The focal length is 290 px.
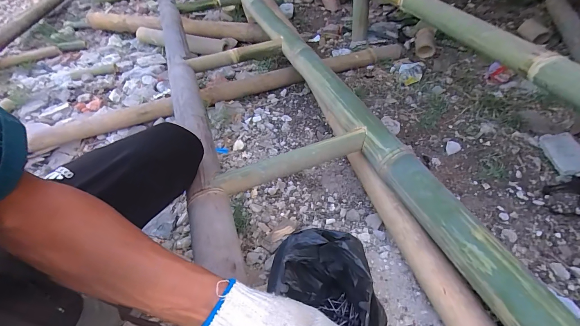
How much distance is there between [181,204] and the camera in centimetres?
72.0

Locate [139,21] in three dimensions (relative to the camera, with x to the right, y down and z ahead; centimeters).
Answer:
(-73.2, -68.9, 141.5)

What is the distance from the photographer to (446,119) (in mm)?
876

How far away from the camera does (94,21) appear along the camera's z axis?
148.0 cm

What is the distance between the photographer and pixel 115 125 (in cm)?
91.5

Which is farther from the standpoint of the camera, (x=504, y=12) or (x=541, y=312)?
(x=504, y=12)

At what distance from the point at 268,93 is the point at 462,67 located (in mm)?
764

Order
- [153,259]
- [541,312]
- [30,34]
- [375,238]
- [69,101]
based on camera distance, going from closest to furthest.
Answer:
[153,259]
[541,312]
[375,238]
[69,101]
[30,34]

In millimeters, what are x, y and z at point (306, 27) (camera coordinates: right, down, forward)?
(79, -661, 1420)

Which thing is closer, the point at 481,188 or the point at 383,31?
the point at 481,188

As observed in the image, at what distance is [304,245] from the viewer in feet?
1.506

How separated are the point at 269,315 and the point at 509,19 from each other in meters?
1.760

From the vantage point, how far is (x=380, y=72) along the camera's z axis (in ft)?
3.519

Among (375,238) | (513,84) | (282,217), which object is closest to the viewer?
(375,238)

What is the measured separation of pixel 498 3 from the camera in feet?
4.746

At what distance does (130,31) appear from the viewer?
4.576 ft

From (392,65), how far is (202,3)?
808 mm

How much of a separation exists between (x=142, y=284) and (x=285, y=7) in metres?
1.501

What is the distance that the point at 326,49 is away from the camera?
50.62 inches

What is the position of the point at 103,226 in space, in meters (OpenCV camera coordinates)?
(-0.185, 0.063, 0.289)

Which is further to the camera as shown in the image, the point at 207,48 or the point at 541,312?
the point at 207,48

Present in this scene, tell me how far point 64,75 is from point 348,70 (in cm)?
120.5

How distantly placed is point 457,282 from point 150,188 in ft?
1.754
